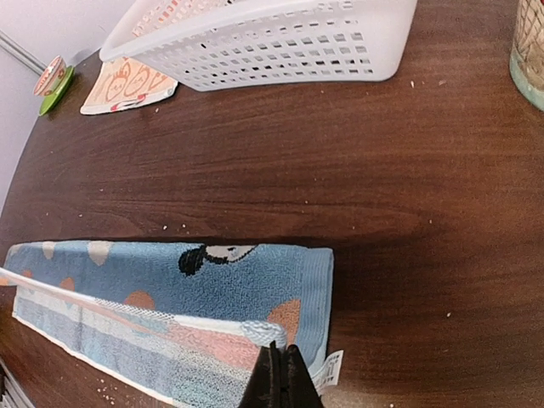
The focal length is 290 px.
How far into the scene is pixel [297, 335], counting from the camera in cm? about 15 centimetres
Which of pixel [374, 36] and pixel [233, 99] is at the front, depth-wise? pixel [374, 36]
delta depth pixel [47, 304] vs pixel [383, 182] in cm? about 9 centimetres
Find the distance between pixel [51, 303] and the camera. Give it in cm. about 26 centimetres
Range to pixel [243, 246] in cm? about 18 centimetres
